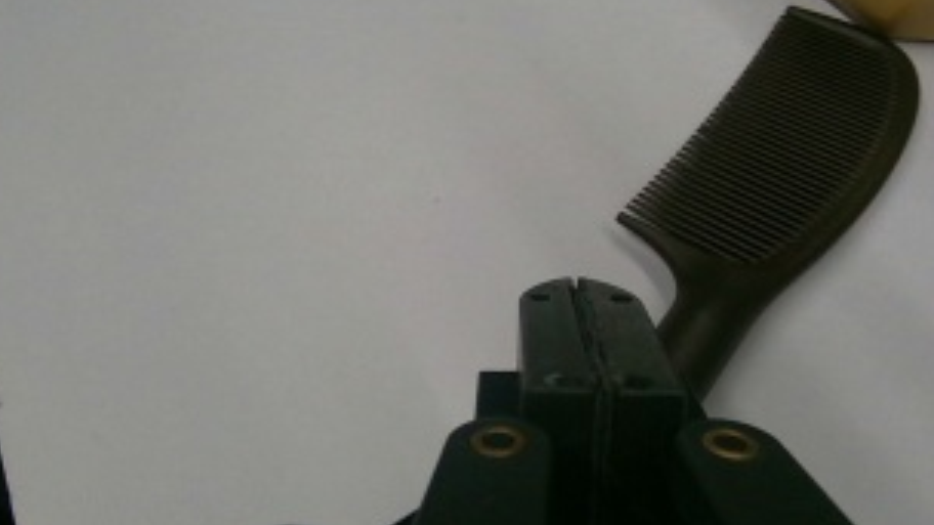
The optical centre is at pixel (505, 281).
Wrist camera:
Along the camera axes (x right, y down, z forward), how far is the dark comb from the camera in each direction? Give signed values in cm.
(7.7, -3.2, 18.7)

